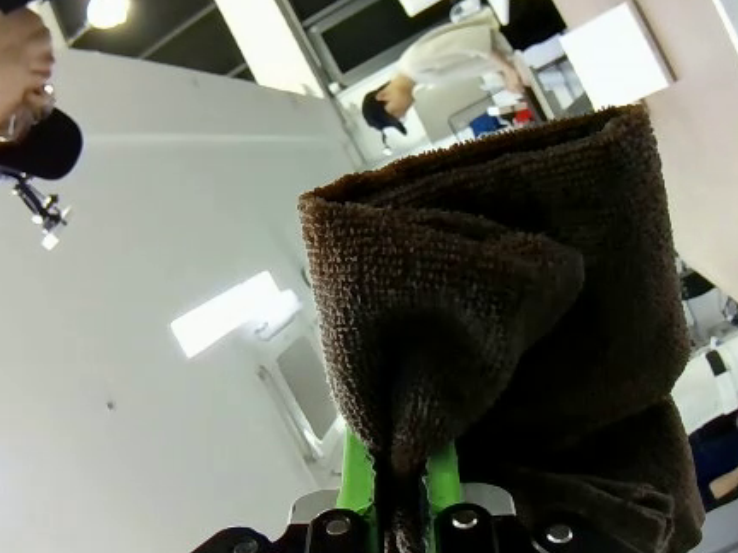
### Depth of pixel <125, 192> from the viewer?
268 centimetres.

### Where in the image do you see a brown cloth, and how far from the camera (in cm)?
<497, 308>, 12 centimetres

